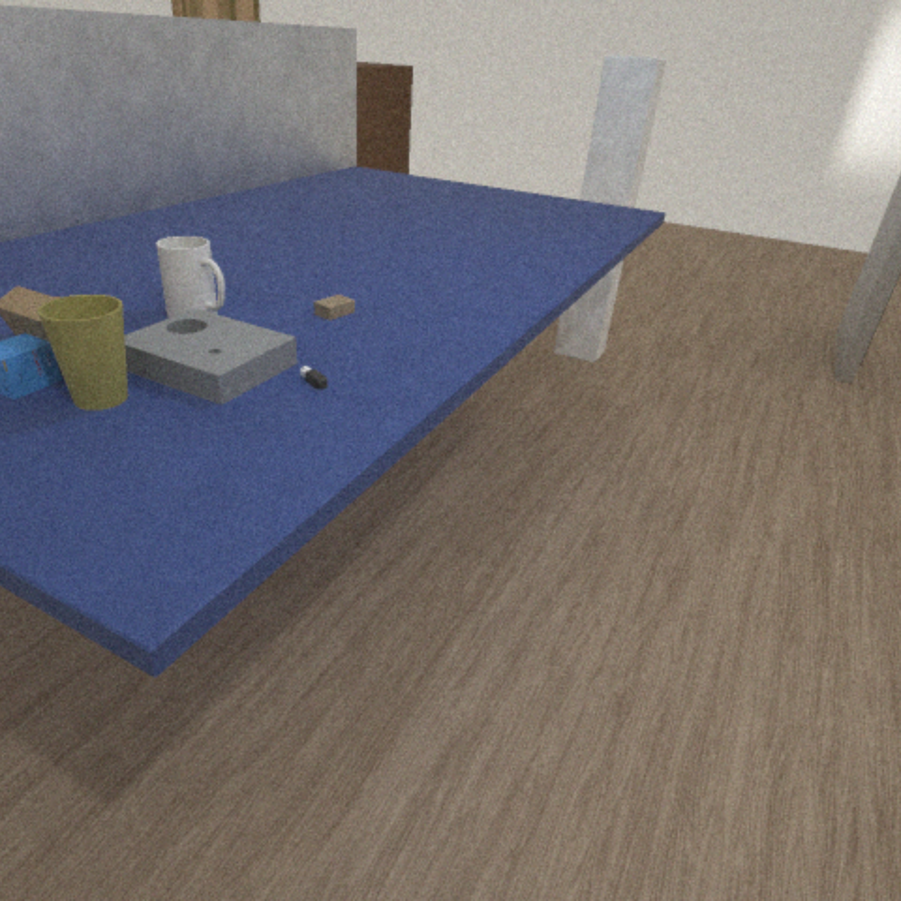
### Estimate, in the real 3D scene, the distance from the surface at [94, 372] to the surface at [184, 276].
approximately 26.2 cm

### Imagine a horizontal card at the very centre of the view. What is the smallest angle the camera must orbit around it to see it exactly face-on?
approximately 58°

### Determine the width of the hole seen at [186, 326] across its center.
approximately 5.1 cm

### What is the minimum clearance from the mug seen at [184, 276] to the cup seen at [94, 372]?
approximately 19.0 cm

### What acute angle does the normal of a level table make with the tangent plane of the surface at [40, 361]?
approximately 0°

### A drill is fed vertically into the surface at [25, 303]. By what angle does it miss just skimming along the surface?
approximately 68°

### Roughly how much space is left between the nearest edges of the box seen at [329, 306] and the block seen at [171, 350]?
approximately 14.8 cm

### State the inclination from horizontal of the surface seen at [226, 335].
approximately 0°

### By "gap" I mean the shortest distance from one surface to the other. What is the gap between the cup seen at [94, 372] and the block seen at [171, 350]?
approximately 3.1 cm

